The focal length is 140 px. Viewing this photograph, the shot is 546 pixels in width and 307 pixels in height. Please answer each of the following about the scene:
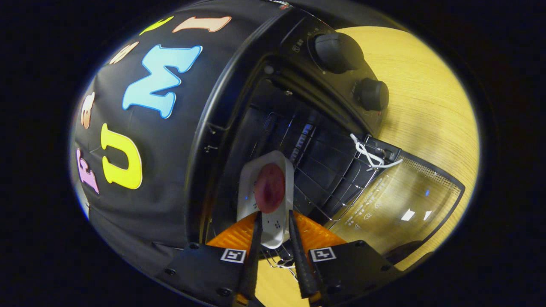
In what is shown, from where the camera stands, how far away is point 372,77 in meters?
0.091

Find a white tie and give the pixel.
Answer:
(372, 159)

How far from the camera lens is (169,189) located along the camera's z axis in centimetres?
45.5

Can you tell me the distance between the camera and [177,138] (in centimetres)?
43.1

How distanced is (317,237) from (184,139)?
0.538 metres

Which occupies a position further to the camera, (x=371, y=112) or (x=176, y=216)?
(x=176, y=216)

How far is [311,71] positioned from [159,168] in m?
0.614

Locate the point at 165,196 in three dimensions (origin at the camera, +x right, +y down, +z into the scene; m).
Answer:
(-0.490, 0.221, 0.448)

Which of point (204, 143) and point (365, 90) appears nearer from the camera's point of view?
point (204, 143)

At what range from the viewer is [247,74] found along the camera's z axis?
5.7 cm

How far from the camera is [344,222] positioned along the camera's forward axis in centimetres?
14.8

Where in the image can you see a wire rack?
[331,183]

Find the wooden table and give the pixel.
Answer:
[431,84]

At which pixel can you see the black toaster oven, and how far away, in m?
(232, 98), 0.060 m

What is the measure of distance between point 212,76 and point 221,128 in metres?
0.529

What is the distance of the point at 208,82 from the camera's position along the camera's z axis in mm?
419

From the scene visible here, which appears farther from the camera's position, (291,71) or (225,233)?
(225,233)

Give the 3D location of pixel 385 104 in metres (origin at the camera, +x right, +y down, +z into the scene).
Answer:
(0.108, -0.055, 0.090)

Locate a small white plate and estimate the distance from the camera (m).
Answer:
(248,188), 0.212 m

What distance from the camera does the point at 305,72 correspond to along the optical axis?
2.67 inches

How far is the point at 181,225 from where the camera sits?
50.8 centimetres

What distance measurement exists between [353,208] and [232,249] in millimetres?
159
